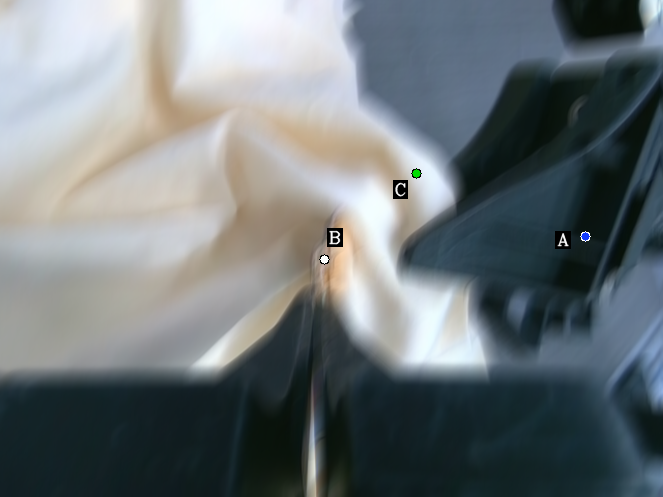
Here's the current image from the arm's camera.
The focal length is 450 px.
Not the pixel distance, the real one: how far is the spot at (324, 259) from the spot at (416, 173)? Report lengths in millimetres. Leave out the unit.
53
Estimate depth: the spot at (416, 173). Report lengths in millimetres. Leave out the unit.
179
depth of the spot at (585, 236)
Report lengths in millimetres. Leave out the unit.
185
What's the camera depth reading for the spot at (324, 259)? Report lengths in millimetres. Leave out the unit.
162
